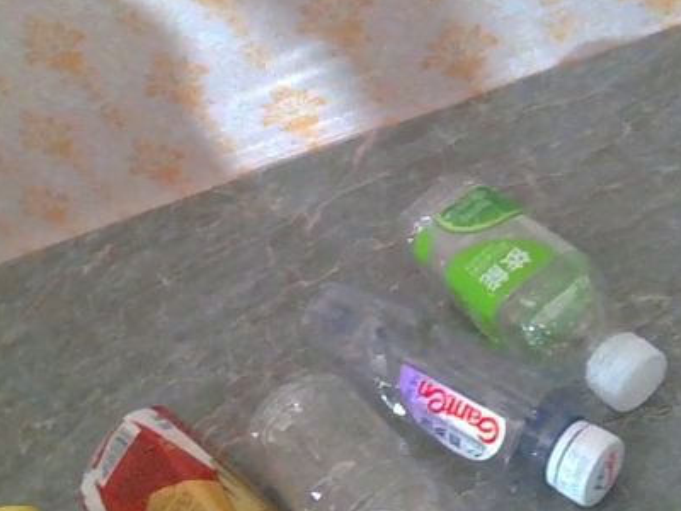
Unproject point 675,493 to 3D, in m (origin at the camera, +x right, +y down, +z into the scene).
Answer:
(0.143, 0.101, 0.270)

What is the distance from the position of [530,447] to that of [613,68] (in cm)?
30.5

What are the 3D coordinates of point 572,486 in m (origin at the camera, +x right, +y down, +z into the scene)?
(0.094, 0.093, 0.258)

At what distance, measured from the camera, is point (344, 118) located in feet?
1.805

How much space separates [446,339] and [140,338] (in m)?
0.288

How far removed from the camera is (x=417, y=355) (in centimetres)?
31.5

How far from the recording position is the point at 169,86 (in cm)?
54.7

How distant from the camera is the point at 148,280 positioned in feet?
1.853

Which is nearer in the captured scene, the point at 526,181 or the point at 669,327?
the point at 669,327

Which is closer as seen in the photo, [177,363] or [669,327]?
[669,327]

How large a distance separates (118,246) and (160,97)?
14.9cm

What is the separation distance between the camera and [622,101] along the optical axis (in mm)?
433

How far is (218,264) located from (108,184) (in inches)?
6.93

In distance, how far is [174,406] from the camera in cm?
45.3

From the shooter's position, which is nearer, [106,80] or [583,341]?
[583,341]

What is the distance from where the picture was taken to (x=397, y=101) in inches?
20.92

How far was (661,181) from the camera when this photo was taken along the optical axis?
0.377 m

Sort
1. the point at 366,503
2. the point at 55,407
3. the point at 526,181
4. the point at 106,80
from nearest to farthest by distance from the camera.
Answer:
the point at 366,503 < the point at 526,181 < the point at 55,407 < the point at 106,80

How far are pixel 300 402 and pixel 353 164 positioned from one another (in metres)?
0.255

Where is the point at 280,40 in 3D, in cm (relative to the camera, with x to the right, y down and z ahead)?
(-4.4, -15.9, 50.5)

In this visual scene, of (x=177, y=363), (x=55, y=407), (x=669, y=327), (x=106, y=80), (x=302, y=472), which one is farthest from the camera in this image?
(x=106, y=80)

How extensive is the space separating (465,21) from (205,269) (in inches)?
10.68

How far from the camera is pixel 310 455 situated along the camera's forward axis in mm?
300
